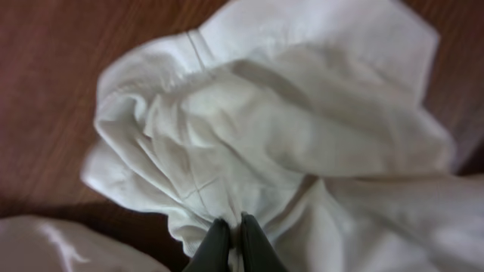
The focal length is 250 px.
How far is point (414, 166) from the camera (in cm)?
9.7
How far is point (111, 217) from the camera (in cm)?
11.8
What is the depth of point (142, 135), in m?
0.112
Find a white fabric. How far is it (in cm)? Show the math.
Position in the image: (269, 98)
Edge pixels: (100, 136), (448, 136)
Apparent size = 448 − 100 = 348 px
True size ≈ 14.8 cm
Distance = focal length × true size ÷ apparent size = 250 × 14.8 ÷ 348 = 10.6 cm
